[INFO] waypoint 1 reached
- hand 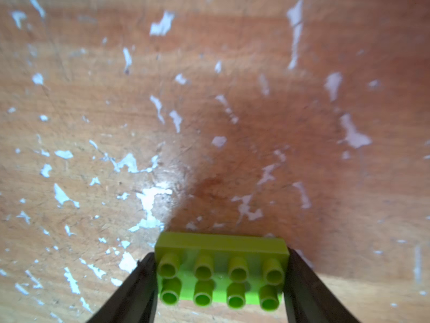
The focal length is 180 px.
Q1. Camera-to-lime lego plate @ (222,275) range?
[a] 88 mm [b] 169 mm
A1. [a]

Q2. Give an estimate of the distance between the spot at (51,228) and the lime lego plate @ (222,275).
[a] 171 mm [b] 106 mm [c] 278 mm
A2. [b]

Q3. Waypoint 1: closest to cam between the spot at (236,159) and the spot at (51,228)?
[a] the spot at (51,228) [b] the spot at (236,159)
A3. [b]

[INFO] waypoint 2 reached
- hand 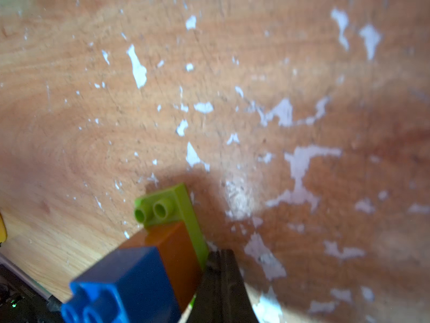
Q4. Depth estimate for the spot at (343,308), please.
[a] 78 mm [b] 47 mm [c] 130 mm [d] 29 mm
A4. [a]

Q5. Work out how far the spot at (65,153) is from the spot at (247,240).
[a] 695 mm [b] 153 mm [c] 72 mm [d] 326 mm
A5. [b]

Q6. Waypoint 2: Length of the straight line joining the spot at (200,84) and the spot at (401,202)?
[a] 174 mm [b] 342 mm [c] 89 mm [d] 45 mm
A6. [c]

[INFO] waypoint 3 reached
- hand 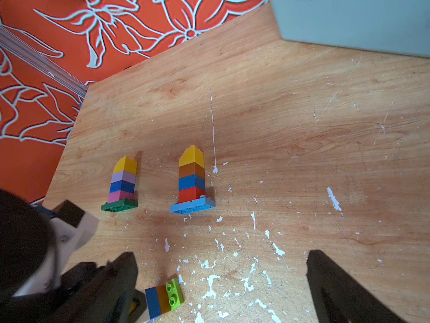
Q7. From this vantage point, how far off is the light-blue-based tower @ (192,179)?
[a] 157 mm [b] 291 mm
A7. [b]

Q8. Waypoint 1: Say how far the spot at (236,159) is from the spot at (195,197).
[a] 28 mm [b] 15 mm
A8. [a]

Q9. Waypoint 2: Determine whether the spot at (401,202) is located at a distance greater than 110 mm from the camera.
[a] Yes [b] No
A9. [b]

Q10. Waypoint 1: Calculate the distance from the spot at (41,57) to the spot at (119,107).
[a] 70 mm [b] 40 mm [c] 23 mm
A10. [b]

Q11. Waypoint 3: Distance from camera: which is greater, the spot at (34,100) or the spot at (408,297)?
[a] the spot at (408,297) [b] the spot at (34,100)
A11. [b]

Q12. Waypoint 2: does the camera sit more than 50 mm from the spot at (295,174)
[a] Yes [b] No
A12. [a]

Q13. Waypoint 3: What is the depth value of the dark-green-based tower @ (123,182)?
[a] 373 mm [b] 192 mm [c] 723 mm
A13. [a]

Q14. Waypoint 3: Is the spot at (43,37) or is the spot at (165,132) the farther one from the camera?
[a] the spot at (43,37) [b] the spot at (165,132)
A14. [a]

